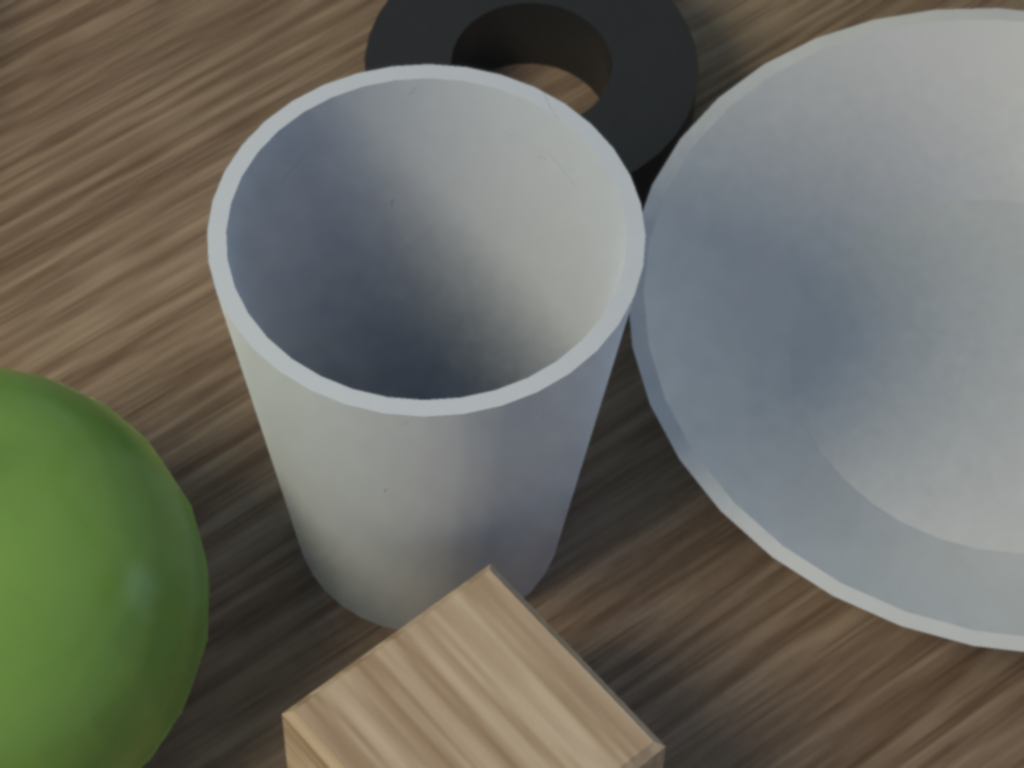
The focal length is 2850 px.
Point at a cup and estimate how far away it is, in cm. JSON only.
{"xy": [426, 298], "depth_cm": 51.6}
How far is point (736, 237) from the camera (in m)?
0.551
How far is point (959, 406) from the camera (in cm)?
54.1
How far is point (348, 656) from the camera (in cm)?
51.4
